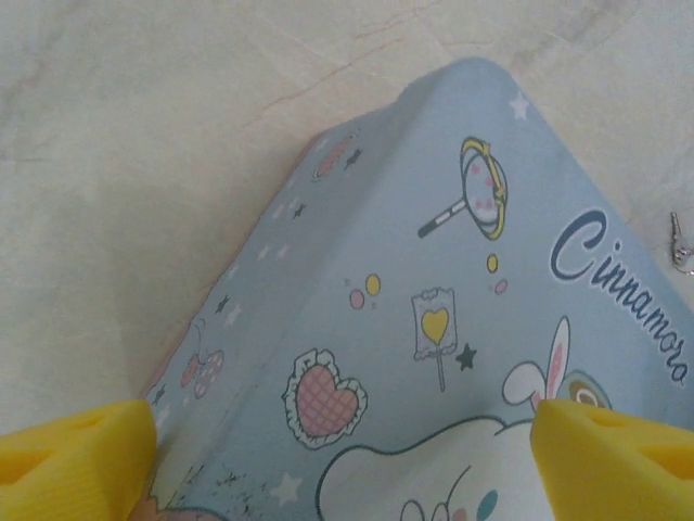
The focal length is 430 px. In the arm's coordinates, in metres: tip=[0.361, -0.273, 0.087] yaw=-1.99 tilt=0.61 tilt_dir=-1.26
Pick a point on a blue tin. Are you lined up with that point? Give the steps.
Blue tin: pixel (434, 217)
Where the gripper would land if lowered vertically: (344, 423)
Error right in the picture ≈ 0.014 m
Error up in the picture ≈ 0.044 m
Picture right, in the arm's axes = (cos(yaw), sin(yaw)) = (cos(-1.99), sin(-1.99)) = (-0.407, -0.913)
Picture up, in the arm's axes = (-sin(yaw), cos(yaw)) = (0.913, -0.407)
Move = error right × picture right + error up × picture up = 0.014 × (-0.407, -0.913) + 0.044 × (0.913, -0.407) = (0.034, -0.031) m
Goal = tip + move = (0.361, -0.273) + (0.034, -0.031) = (0.395, -0.304) m
Length of the move = √(0.034² + (-0.031)²) = 0.046 m
Lined up (within 0.02 m)? 0.046 ≥ 0.02, so no
